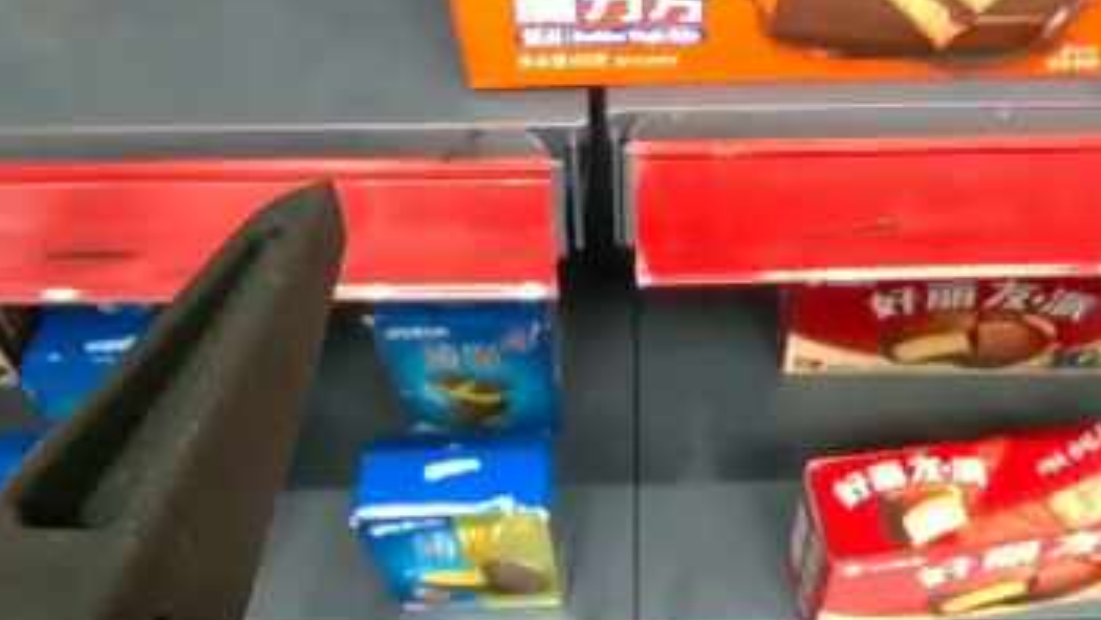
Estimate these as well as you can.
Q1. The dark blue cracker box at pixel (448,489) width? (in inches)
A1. 4 inches

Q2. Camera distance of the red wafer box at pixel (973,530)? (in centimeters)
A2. 53 centimeters

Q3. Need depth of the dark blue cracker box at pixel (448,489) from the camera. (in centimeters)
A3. 53 centimeters

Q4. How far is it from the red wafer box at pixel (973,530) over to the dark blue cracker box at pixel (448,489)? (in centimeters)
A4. 27 centimeters

